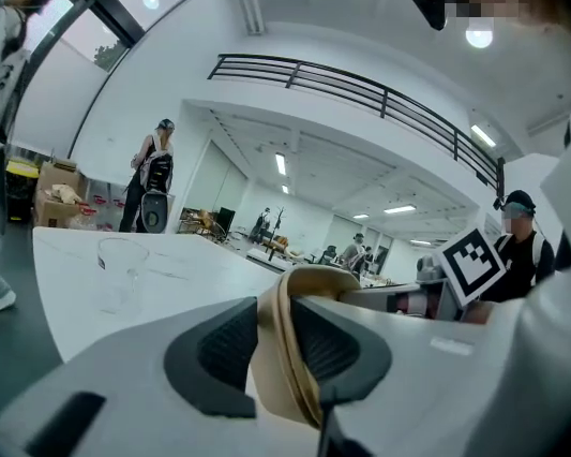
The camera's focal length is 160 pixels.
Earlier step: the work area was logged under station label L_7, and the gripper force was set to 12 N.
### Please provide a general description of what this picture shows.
A black gripper holds a tan, cup-like object over a white table in a bright, spacious workroom where several people are standing in the background.

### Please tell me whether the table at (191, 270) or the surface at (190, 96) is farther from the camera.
The surface at (190, 96).

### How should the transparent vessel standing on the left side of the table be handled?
Gently, with a light grip.

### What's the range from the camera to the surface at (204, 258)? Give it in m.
0.54 meters.

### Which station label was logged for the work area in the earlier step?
The work area was logged under station label L_7.

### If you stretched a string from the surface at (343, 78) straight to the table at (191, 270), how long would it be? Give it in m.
3.22 meters.

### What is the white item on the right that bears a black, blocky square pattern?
A fiducial marker.

